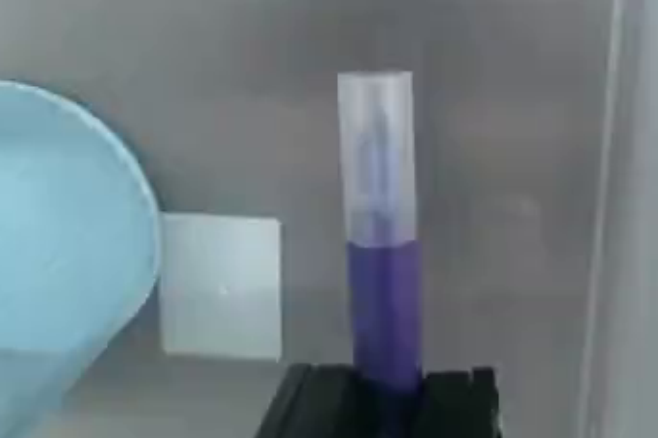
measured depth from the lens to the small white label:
215 mm
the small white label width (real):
35 mm
